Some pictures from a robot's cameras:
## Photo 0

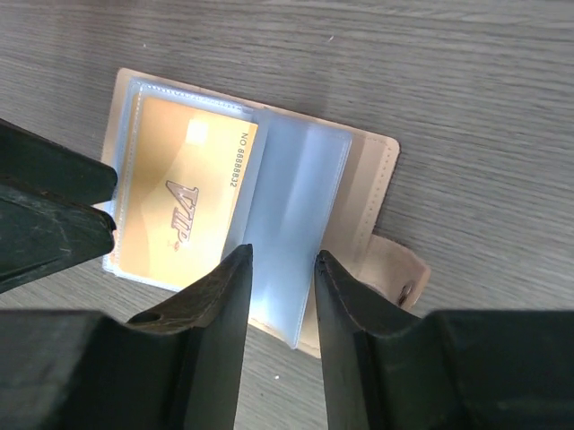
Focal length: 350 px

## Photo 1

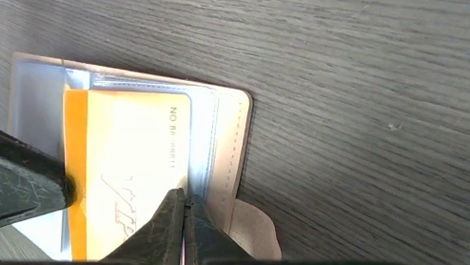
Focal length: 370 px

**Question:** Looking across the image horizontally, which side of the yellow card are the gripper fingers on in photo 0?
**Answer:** right

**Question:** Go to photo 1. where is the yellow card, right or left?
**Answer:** left

